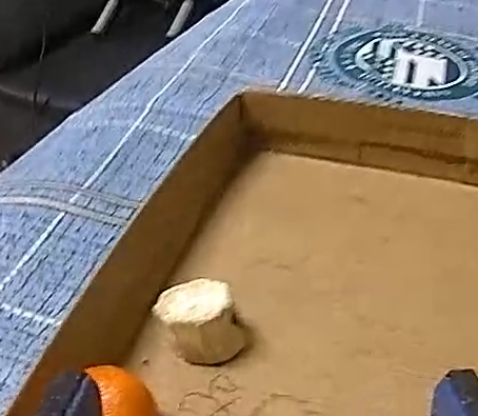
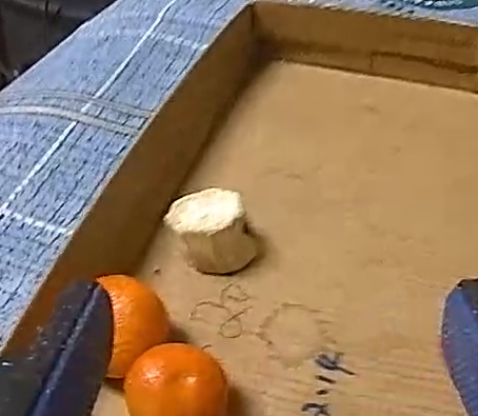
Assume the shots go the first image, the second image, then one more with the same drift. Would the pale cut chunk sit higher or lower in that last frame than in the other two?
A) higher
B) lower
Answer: A)
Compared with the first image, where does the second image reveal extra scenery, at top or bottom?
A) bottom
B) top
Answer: A)
